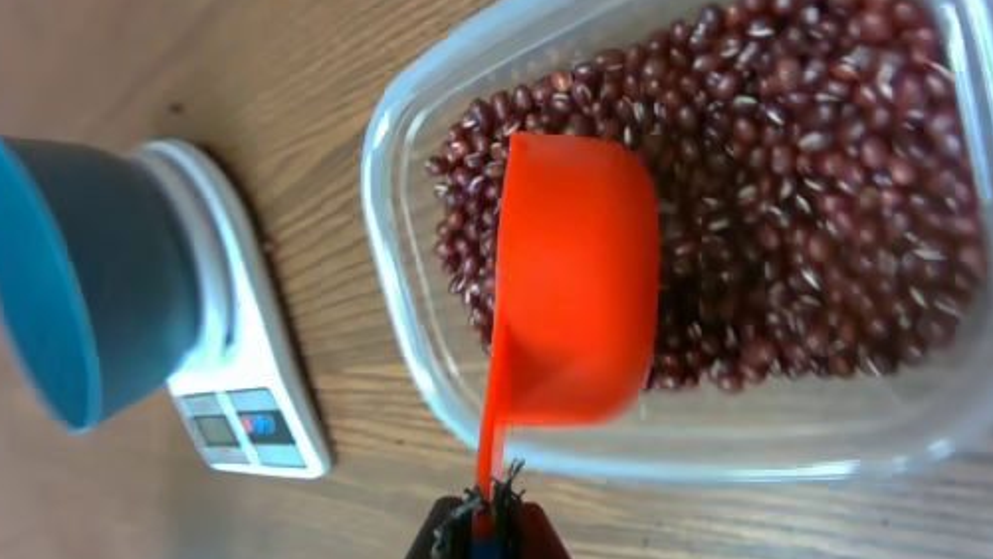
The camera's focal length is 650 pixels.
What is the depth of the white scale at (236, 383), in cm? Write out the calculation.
Actual span ≈ 21.7 cm
Edge pixels: (159, 141), (266, 475)
Apparent span = sqrt((266 - 159)^2 + (475 - 141)^2) = 351 px
Depth = focal length * actual span / apparent span = 650 * 21.7 / 351 = 40.2 cm
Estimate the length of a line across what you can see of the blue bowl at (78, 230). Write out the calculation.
Actual span ≈ 13.9 cm
Edge pixels: (37, 142), (142, 396)
Apparent span = sqrt((142 - 37)^2 + (396 - 142)^2) = 275 px
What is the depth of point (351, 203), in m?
0.317
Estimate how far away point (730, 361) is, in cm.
16.5
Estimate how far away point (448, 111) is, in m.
0.182
